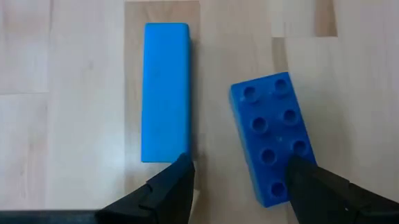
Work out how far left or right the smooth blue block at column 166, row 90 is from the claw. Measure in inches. left: 1.5 inches
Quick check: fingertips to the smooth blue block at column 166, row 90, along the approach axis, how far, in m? approximately 0.020 metres
